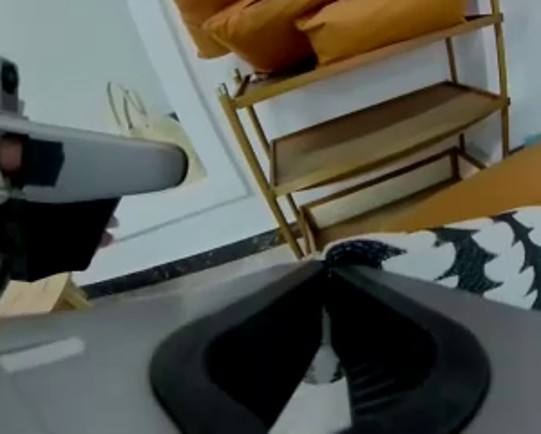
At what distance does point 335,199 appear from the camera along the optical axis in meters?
0.993

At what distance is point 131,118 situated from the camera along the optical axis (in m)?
0.885

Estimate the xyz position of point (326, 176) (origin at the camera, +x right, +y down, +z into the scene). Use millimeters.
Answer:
(123, -87, 590)

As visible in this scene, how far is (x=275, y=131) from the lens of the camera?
34.21 inches

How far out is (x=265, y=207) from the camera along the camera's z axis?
3.490ft

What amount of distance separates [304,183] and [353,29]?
34.1 cm

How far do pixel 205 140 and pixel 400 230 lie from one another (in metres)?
0.757

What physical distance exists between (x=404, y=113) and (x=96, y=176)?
0.781m

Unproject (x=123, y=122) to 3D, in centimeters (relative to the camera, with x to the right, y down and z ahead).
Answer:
(-52.8, -30.2, 89.7)

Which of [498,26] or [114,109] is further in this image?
[114,109]

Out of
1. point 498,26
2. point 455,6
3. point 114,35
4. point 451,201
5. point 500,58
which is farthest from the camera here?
point 114,35

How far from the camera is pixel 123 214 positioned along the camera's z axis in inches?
45.70

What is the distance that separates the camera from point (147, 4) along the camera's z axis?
0.630 meters

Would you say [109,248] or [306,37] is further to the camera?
[109,248]

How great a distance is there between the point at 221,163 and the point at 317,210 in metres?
0.388

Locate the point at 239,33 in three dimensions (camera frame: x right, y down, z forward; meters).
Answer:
(-0.069, -0.317, 0.414)

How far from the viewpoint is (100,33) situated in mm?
713

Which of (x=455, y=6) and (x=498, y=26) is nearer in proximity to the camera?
(x=455, y=6)

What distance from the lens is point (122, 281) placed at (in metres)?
1.411

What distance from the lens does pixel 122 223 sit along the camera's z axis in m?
1.195

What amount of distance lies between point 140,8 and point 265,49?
492 mm

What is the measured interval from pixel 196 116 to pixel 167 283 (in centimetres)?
85.4

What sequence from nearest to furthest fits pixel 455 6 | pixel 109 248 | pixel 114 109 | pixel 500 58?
1. pixel 455 6
2. pixel 500 58
3. pixel 114 109
4. pixel 109 248
